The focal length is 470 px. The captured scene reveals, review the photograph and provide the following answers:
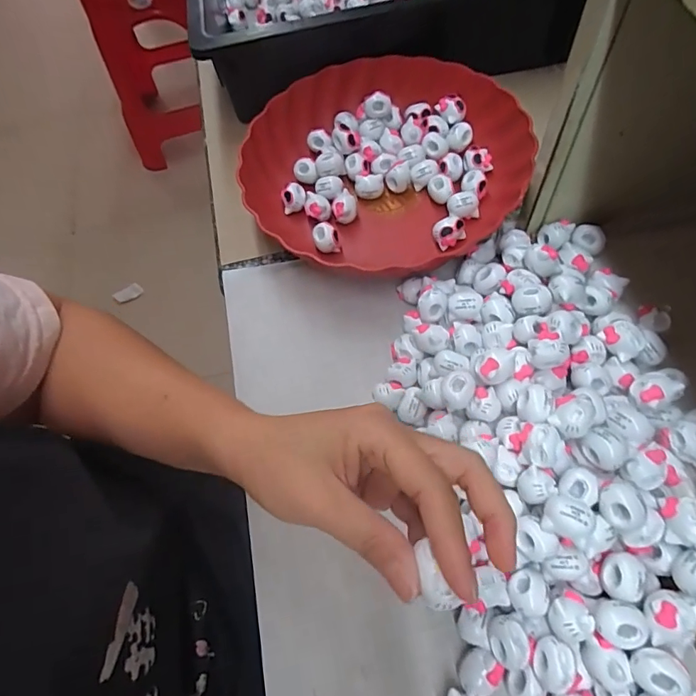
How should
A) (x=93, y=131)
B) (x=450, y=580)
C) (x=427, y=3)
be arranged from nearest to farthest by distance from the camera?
1. (x=450, y=580)
2. (x=427, y=3)
3. (x=93, y=131)

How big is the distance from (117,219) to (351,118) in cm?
146.5

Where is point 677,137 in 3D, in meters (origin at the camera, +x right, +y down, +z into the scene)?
(0.205, -0.130, 0.296)

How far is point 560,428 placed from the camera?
0.27 metres

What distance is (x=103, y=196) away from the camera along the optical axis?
5.400 ft

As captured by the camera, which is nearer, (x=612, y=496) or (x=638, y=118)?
(x=612, y=496)

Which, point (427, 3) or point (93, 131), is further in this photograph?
point (93, 131)

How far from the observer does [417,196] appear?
433 millimetres

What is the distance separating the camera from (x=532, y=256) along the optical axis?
0.34m

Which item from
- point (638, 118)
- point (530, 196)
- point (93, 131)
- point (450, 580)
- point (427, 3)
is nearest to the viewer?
point (450, 580)

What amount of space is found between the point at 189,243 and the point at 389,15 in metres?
1.36

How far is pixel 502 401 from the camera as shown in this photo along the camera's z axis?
0.30 m

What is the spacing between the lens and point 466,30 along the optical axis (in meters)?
0.44

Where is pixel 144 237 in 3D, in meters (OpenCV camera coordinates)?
(-0.718, -0.389, 1.669)

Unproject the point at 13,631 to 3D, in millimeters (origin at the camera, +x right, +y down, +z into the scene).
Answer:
(-131, 111, 180)

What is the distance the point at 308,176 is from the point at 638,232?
28.5 centimetres

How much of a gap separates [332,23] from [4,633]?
476mm

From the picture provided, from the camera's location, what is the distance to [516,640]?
24.9 centimetres

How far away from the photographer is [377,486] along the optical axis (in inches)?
8.78

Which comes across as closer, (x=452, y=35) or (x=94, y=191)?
(x=452, y=35)

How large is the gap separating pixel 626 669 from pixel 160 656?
0.833 feet

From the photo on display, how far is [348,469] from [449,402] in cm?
12.3

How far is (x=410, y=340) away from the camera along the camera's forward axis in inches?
13.81
